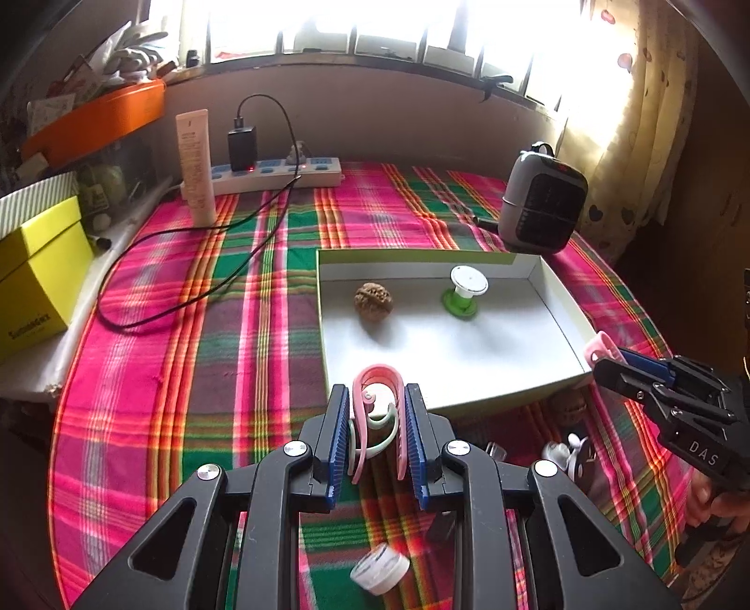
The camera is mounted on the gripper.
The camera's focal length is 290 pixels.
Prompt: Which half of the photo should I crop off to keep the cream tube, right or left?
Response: right

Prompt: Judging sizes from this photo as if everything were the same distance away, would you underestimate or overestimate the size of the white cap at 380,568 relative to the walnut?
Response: overestimate

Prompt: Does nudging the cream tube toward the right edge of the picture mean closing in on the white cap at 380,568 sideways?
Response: yes

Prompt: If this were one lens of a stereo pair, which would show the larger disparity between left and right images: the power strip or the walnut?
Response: the walnut

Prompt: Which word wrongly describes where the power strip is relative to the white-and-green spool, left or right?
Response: right

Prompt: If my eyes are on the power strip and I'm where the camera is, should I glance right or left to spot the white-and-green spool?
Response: right

